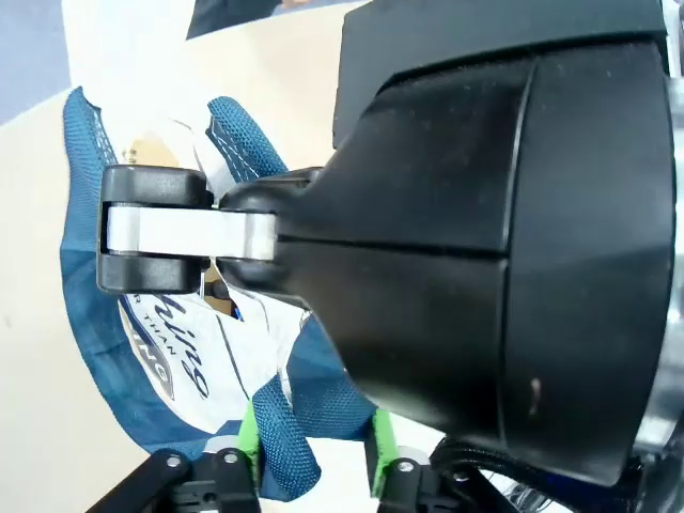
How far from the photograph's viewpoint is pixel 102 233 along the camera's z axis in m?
0.074

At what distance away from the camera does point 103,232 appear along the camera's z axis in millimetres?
74

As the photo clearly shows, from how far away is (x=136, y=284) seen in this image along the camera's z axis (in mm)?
75

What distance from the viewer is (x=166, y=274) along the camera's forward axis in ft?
0.254

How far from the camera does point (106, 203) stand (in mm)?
73

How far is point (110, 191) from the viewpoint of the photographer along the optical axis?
0.237 ft

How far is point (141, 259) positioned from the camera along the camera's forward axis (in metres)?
0.075

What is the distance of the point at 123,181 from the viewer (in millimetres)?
73
